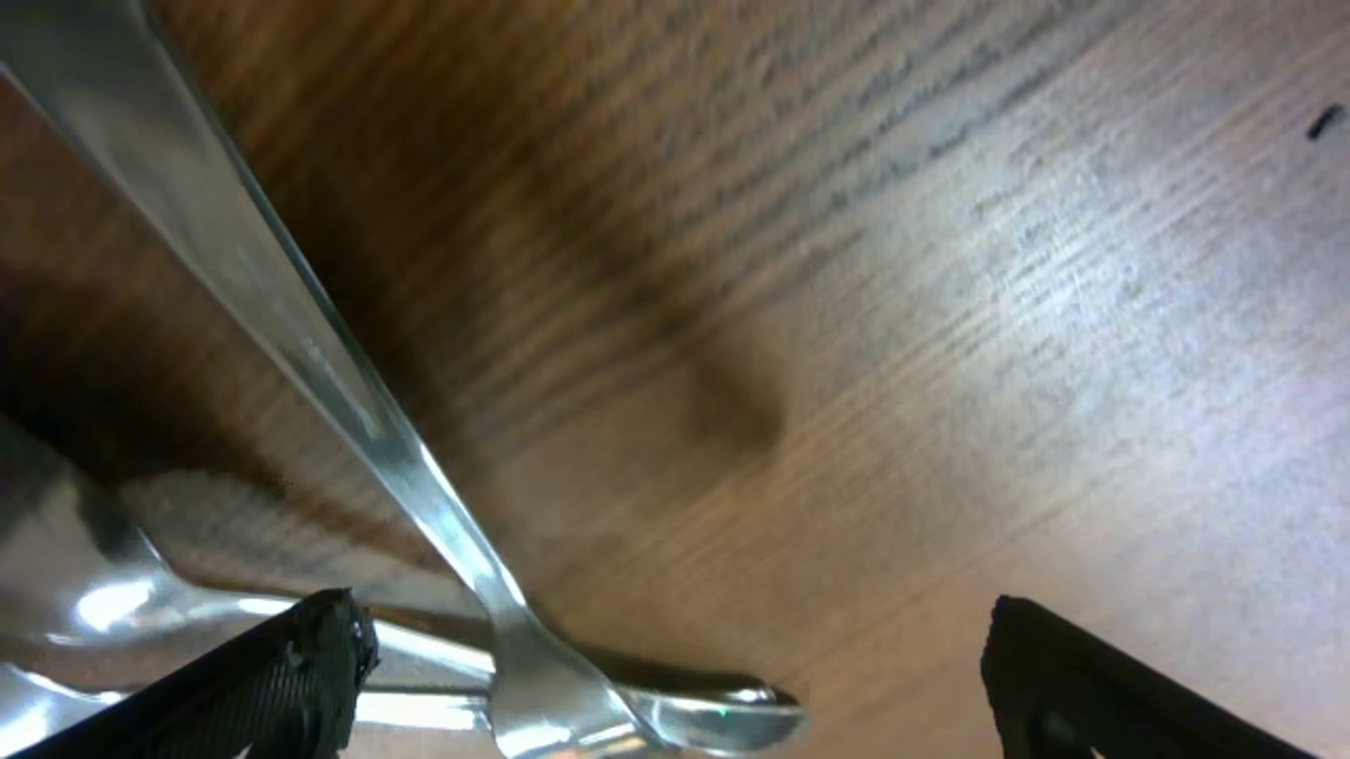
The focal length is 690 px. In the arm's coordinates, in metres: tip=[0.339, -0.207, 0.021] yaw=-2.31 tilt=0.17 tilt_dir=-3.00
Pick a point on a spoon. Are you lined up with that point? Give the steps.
Spoon: at (95, 593)
Where the gripper would land: (647, 492)
Gap right in the image: about -0.094 m
Gap up in the image: about -0.011 m
Image right, in the arm's axes = (cos(yaw), sin(yaw)) = (cos(-2.31), sin(-2.31)) = (-0.674, -0.739)
Image up, in the arm's axes = (-sin(yaw), cos(yaw)) = (0.739, -0.674)
Move = gap right * image right + gap up * image up = -0.094 * (-0.674, -0.739) + (-0.011) * (0.739, -0.674) = (0.055, 0.077) m
Goal = tip + move = (0.339, -0.207) + (0.055, 0.077) = (0.394, -0.130) m
Length of the move = sqrt(0.055^2 + 0.077^2) = 0.095 m
Lined up (within 0.02 m)? 0.095 >= 0.02, so no
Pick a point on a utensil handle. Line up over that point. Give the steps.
Utensil handle: at (91, 64)
Where the gripper would land: (647, 492)
Gap right in the image: about -0.062 m
Gap up in the image: about 0.069 m
Image right, in the arm's axes = (cos(yaw), sin(yaw)) = (cos(-2.31), sin(-2.31)) = (-0.674, -0.739)
Image up, in the arm's axes = (-sin(yaw), cos(yaw)) = (0.739, -0.674)
Move = gap right * image right + gap up * image up = -0.062 * (-0.674, -0.739) + 0.069 * (0.739, -0.674) = (0.093, -0.001) m
Goal = tip + move = (0.339, -0.207) + (0.093, -0.001) = (0.432, -0.208) m
Length of the move = sqrt(0.093^2 + (-0.001)^2) = 0.093 m
Already lined up (within 0.02 m)? 0.093 >= 0.02, so no
